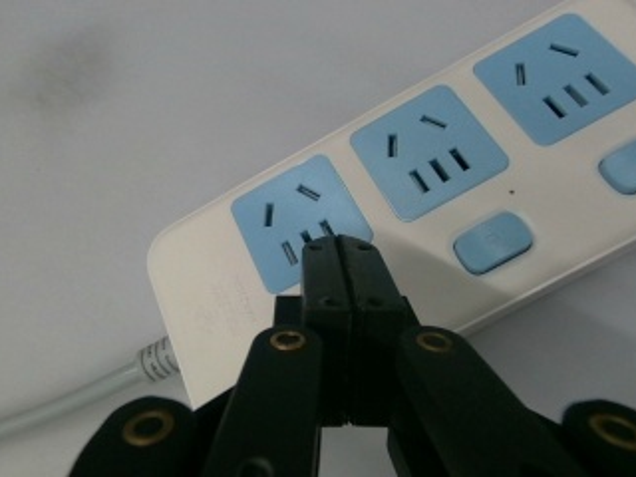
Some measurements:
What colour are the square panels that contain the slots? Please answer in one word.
Blue

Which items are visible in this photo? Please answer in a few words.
Power strip, cable, black gripper

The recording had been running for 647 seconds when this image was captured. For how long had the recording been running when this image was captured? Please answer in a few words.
647 seconds

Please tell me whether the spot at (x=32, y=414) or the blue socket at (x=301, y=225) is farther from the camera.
The spot at (x=32, y=414).

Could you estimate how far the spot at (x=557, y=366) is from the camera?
0.127 m.

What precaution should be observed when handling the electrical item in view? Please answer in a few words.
Keep metal out of the slots

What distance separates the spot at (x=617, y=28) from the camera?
0.126 m.

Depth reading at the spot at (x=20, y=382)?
0.161 m.

